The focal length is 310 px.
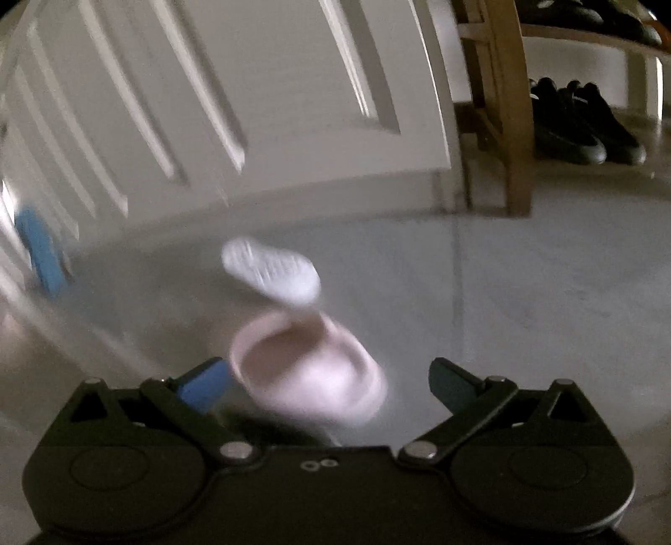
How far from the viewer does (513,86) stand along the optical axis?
267mm

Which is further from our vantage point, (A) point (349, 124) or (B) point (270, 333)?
(A) point (349, 124)

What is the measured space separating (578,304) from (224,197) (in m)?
0.553

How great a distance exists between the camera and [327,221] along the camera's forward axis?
20.73 inches

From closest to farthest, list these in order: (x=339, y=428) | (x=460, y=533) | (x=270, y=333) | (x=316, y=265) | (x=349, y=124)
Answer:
1. (x=460, y=533)
2. (x=339, y=428)
3. (x=270, y=333)
4. (x=349, y=124)
5. (x=316, y=265)

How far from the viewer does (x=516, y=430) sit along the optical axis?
0.060 meters

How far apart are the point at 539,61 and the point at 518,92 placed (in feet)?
1.431

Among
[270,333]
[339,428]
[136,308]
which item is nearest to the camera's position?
[339,428]

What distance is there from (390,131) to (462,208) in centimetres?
16.2

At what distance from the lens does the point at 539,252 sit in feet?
1.081

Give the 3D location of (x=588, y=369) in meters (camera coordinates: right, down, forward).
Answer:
(0.243, 0.079, 0.215)

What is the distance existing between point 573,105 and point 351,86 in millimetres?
348

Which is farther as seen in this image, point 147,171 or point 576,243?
point 147,171

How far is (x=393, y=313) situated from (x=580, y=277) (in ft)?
0.772

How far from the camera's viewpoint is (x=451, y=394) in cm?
11.2

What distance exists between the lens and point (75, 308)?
739 mm

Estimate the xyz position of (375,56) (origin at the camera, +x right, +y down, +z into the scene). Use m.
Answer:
(0.051, -0.277, 0.299)

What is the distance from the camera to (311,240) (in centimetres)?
50.3

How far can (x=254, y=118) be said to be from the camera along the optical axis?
39.5cm

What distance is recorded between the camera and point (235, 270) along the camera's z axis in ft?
1.327

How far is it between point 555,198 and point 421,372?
0.353m

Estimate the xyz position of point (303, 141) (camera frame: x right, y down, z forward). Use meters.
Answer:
(-0.043, -0.206, 0.409)
